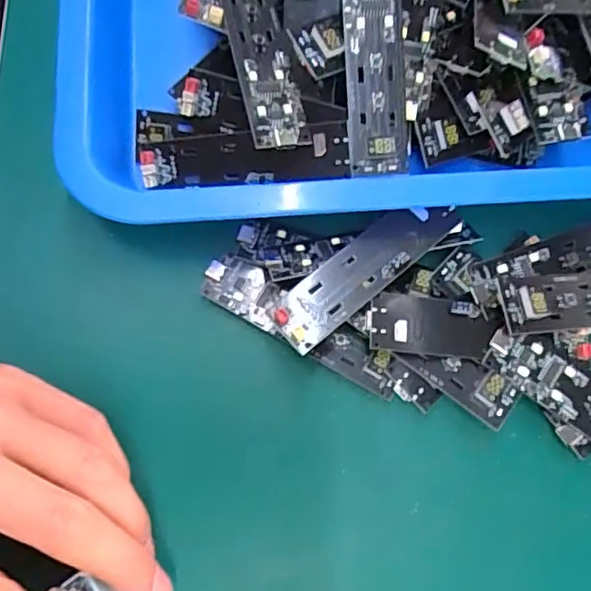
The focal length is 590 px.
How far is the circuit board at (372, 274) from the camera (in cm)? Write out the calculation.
Edge pixels: (285, 340), (446, 207)
Real span ≈ 8.4 cm
Span in pixels = √((446 - 285)² + (340 - 207)²) = 209 px
Distance from the camera = focal length × real span / span in pixels = 590 × 8.4 / 209 = 23.7 cm
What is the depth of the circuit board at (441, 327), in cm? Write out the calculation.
Edge pixels: (368, 318), (494, 334)
Real span ≈ 5.0 cm
Span in pixels = √((494 - 368)² + (334 - 318)²) = 127 px
Distance from the camera = focal length × real span / span in pixels = 590 × 5.0 / 127 = 23.2 cm
